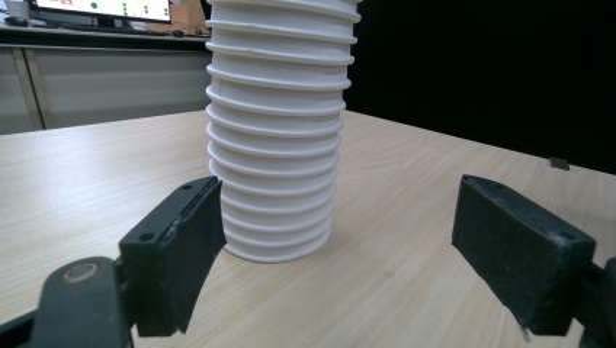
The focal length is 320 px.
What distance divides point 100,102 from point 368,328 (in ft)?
5.21

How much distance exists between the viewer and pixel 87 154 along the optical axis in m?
0.34

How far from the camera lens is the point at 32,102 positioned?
1.21m

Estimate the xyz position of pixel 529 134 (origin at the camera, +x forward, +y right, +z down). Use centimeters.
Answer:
(53.2, 38.1, -6.7)

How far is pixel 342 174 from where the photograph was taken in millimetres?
337

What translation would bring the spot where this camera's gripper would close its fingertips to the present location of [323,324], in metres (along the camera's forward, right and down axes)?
(0.047, -0.002, 0.070)

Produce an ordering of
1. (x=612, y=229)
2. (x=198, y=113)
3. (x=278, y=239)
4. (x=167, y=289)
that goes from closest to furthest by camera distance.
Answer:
(x=167, y=289) → (x=278, y=239) → (x=612, y=229) → (x=198, y=113)

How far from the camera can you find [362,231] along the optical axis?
0.787 ft

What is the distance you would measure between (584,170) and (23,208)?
640mm

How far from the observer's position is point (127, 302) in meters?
0.07

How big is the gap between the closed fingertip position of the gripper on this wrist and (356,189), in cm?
19.9

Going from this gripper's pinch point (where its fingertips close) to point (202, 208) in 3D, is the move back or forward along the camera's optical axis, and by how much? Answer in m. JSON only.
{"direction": "back", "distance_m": 0.029}

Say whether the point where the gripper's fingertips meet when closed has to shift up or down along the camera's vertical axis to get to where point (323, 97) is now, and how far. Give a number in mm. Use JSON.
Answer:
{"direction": "up", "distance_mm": 48}

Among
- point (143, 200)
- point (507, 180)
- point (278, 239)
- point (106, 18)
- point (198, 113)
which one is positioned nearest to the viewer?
point (278, 239)

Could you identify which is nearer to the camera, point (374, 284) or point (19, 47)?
point (374, 284)

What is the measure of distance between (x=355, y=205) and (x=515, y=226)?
20.5 cm

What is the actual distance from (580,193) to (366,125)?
0.31 m

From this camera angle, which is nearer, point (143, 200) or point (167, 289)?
point (167, 289)

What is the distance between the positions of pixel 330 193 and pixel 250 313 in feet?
0.29

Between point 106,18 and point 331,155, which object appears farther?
point 106,18

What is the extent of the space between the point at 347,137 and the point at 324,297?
0.33 metres

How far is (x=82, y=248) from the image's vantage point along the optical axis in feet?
0.65

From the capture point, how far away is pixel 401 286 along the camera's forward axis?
0.618 ft

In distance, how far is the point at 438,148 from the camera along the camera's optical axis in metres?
0.46

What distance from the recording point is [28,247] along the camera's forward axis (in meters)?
0.19

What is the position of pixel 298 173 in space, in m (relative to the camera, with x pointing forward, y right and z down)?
(0.179, -0.004, 0.000)

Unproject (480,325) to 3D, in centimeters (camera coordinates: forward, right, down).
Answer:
(16.6, 9.2, 8.1)
